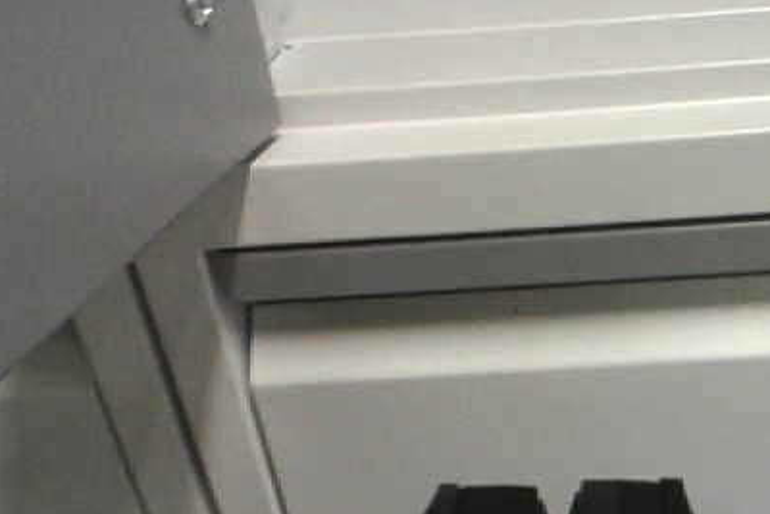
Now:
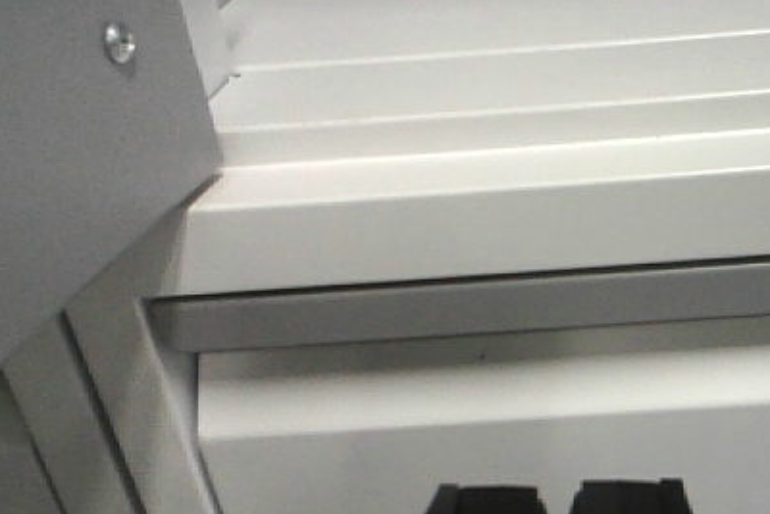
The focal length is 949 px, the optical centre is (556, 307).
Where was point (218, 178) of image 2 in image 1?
[276, 137]
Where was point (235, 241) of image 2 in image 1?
[290, 197]
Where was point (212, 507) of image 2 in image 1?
[262, 451]
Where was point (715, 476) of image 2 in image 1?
[729, 428]
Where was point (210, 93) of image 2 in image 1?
[269, 59]
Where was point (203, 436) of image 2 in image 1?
[255, 383]
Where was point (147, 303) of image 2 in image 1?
[209, 254]
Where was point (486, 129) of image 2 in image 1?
[520, 96]
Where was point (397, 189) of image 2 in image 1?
[439, 149]
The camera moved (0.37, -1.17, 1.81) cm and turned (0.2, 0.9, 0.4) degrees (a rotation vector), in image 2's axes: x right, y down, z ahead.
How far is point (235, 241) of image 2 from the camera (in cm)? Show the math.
Match in image 1: (290, 197)
Lens distortion: small
Corrected for the turn = (290, 197) rotated by (-0.2, -0.9, -0.4) degrees = (273, 202)
Parallax in y = 202 - 241 = -39 px
Pixels from centre = 202 - 307 = -105 px
Depth = (focal length · move down - pixels from centre · move ahead) / parallax = (949 · (-1.17) - (-105) · 1.81) / (-39) = (-1110.33 - (-190.05)) / (-39) = -920.28 / (-39) = 23.6 cm
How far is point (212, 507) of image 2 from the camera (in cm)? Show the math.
Match in image 1: (262, 451)
Lens distortion: small
Corrected for the turn = (262, 451) rotated by (-0.2, -0.9, -0.4) degrees = (246, 457)
Parallax in y = 457 - 507 = -50 px
Pixels from centre = 457 - 307 = 150 px
Depth = (focal length · move down - pixels from centre · move ahead) / parallax = (949 · (-1.17) - 150 · 1.81) / (-50) = (-1110.33 - 271.5) / (-50) = -1381.83 / (-50) = 27.6 cm
